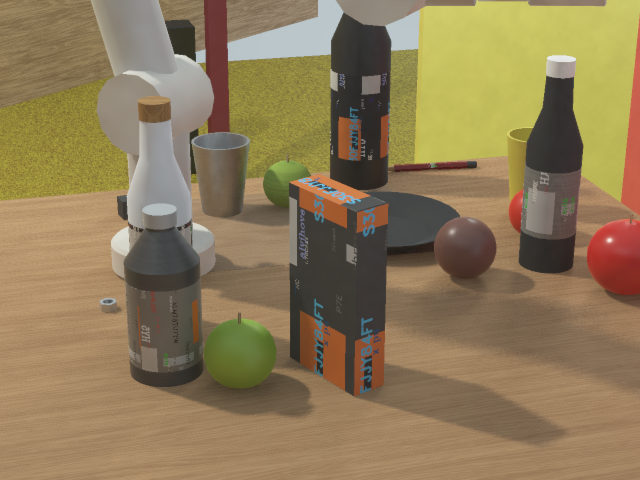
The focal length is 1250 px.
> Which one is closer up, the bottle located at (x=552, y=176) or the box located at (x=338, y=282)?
the box
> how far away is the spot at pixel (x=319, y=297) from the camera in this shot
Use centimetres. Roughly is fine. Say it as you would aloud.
one hundred eleven centimetres
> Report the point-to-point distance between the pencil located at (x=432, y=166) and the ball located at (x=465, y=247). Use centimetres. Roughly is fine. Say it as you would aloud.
thirty-eight centimetres
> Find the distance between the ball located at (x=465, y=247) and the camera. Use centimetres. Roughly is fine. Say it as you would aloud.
one hundred thirty centimetres
